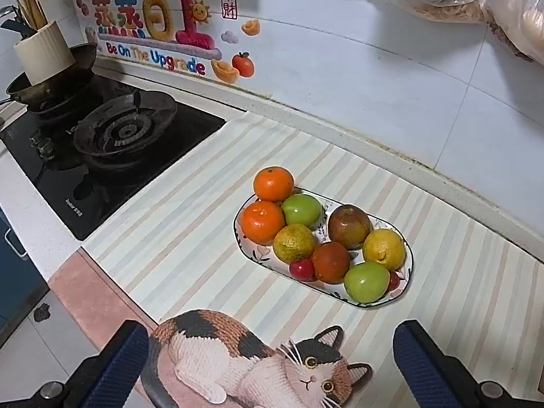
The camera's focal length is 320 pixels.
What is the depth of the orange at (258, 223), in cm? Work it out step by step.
Actual span: about 6.3 cm
Endpoints: (247, 238), (275, 204)
Span in pixels = sqrt((275 - 247)^2 + (238 - 204)^2) = 44 px
Depth = focal length * actual span / span in pixels = 320 * 6.3 / 44 = 45.8 cm
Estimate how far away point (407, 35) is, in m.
0.387
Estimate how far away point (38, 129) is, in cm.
65.5
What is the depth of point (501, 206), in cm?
47.6
